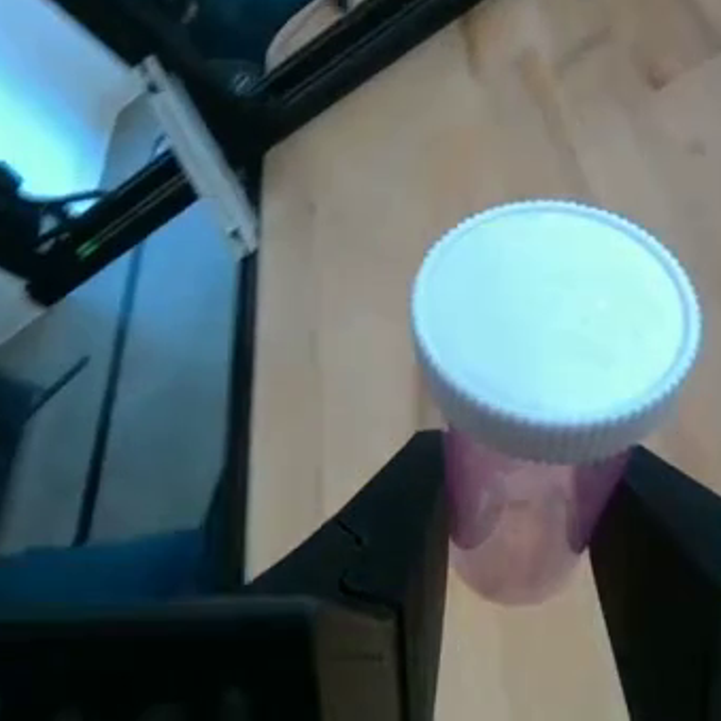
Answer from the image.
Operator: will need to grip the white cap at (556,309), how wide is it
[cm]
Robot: 2.6 centimeters
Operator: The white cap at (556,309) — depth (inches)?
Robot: 2.5 inches
